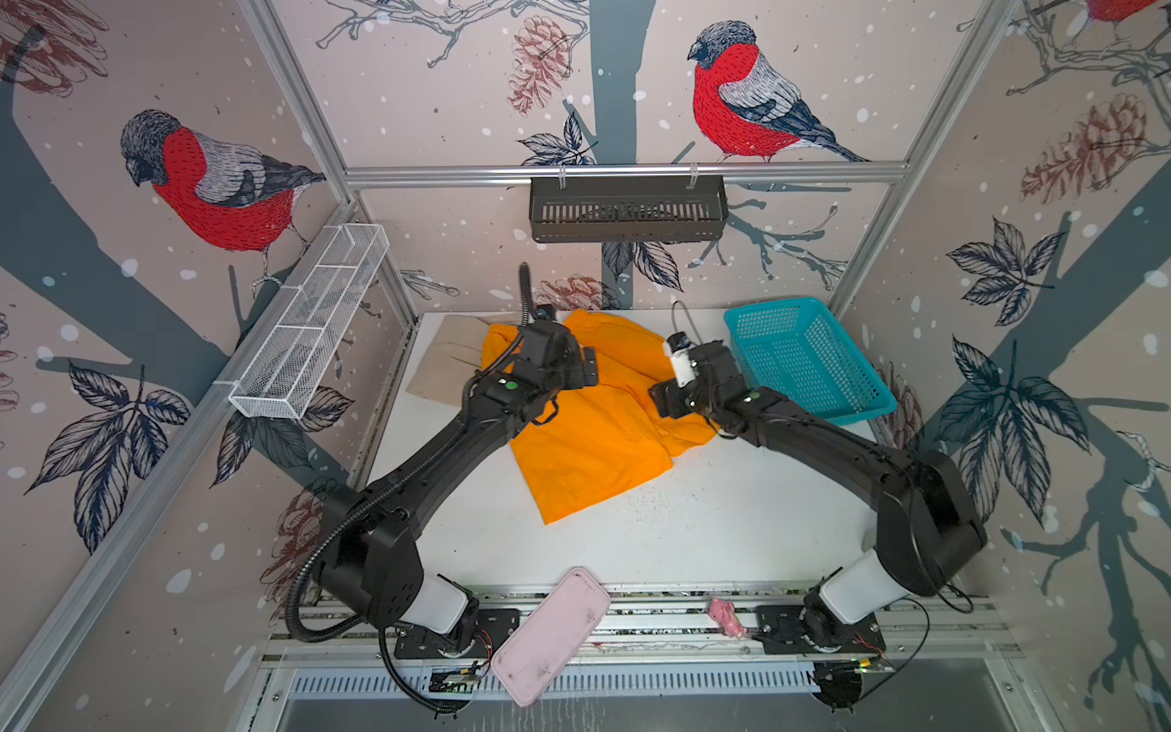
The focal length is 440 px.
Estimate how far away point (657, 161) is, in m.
0.951
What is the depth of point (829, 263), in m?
1.153
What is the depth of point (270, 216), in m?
0.773
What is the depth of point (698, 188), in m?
0.928
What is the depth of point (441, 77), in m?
0.815
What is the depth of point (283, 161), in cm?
79.3
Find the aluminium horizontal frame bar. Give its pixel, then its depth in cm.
(800, 174), 95.2 cm
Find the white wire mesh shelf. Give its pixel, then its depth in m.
(279, 382), 0.706 m
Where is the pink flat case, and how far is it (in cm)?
(530, 663), 68.6 cm
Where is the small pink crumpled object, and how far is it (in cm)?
(725, 613), 73.2 cm
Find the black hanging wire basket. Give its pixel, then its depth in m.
(693, 207), 0.953 m
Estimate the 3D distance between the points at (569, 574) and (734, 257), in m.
0.836
